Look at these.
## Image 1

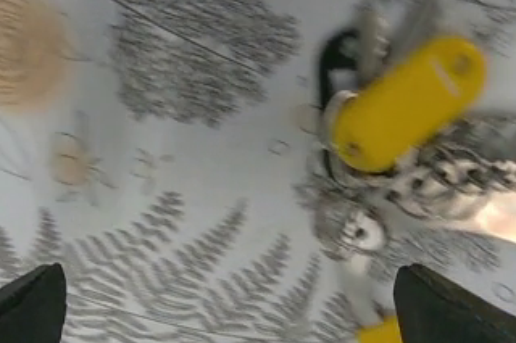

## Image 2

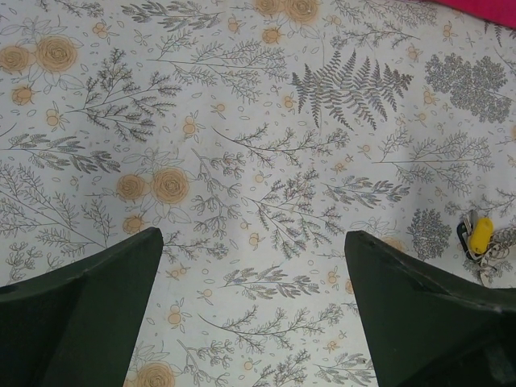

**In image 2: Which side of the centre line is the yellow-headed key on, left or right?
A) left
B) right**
B

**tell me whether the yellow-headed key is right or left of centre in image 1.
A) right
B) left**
A

